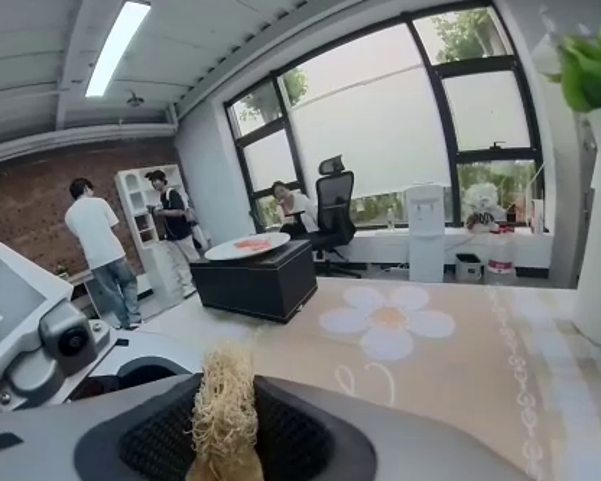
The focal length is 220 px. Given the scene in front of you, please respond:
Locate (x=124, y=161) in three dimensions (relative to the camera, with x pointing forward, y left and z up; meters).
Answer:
(2.452, 2.462, 1.283)

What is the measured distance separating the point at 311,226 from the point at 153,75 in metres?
2.622

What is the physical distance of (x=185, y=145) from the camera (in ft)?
10.356

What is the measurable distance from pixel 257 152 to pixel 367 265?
2.084 meters

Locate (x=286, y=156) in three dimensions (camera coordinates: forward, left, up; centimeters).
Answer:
(285.4, 14.6, 110.4)

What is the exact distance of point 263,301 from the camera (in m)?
0.310

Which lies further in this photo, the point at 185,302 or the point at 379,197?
the point at 379,197

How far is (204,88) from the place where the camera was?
8.320ft

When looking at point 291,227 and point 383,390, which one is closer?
point 383,390

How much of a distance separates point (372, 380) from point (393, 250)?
2.172 metres

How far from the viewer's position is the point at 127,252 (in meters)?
2.437

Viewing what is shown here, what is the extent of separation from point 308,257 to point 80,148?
3.520 meters

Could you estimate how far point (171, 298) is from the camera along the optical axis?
2.498m

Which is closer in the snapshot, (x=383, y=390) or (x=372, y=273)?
(x=383, y=390)

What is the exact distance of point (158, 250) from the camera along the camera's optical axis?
2.397 meters

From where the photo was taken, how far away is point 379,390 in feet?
0.584

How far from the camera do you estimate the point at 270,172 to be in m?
3.034
